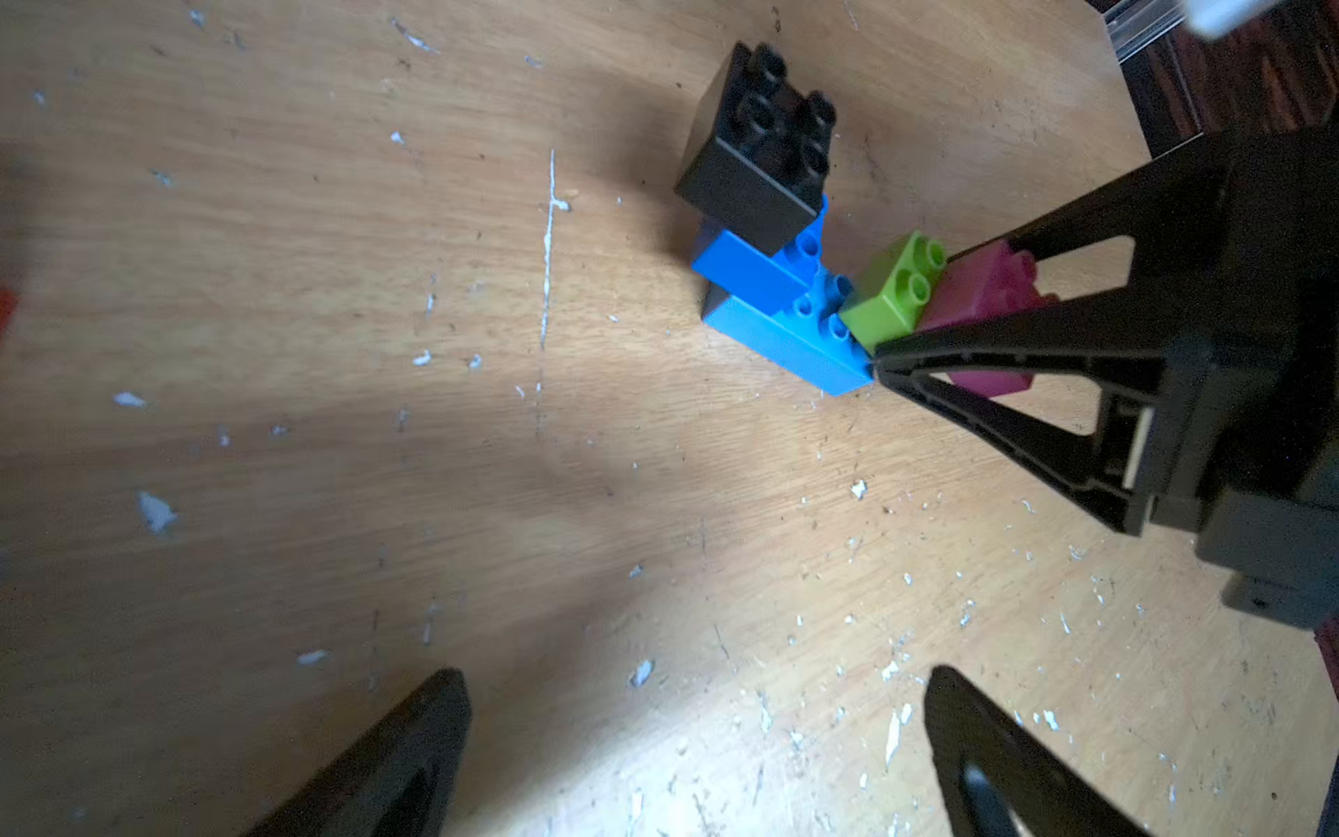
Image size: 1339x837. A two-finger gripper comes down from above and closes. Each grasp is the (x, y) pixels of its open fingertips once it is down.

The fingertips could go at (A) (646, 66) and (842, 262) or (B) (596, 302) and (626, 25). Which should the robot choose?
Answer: A

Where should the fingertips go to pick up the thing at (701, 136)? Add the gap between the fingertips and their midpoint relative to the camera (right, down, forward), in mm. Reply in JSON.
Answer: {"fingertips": [[607, 200], [826, 203]], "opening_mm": 85, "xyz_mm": [15, -63, 142]}

